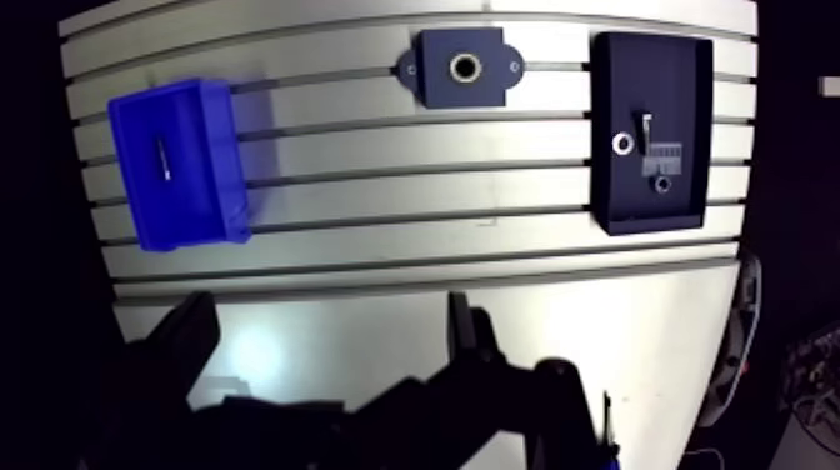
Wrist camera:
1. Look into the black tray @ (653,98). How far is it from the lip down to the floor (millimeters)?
23 mm
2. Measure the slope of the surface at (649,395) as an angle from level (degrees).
0 degrees
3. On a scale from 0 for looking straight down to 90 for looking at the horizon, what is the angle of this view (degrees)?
20 degrees
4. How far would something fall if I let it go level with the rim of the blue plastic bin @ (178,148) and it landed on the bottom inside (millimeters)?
73 mm
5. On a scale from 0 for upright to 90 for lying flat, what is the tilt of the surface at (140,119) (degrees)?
2 degrees
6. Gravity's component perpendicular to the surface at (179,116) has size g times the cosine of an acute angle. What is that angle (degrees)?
3 degrees
